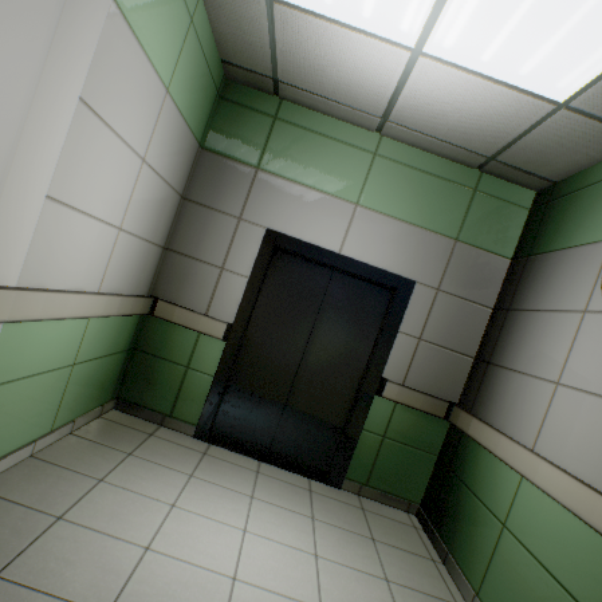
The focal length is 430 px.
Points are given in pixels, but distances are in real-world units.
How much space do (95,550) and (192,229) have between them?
9.06ft

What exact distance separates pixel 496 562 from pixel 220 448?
2.42 m

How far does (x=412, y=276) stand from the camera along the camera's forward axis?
4109 millimetres

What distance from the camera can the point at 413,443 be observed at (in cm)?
409

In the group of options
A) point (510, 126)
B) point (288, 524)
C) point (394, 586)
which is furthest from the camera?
point (510, 126)

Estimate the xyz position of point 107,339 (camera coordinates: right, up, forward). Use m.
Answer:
(-1.55, -0.32, 3.40)

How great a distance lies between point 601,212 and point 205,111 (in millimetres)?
3221

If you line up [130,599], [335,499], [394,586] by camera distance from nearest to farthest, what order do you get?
1. [130,599]
2. [394,586]
3. [335,499]

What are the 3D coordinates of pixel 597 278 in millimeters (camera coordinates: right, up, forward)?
(1922, 143, 2823)

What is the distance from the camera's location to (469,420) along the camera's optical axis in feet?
11.9

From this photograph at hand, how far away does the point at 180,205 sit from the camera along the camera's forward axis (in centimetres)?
403

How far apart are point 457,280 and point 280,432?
2.25m

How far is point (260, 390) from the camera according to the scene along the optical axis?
13.7 feet

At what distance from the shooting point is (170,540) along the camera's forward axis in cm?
239

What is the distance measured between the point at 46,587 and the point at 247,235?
3019 millimetres

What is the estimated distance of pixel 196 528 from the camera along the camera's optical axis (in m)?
2.59

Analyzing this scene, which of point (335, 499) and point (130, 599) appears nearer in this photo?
point (130, 599)

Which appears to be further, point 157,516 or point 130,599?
point 157,516

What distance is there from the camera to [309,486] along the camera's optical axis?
3860 mm

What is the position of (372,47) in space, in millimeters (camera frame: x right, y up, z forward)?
(469, 1673, 2930)

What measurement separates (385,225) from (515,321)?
142cm

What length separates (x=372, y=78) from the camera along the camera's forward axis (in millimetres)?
3272

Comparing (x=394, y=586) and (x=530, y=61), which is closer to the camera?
(x=530, y=61)
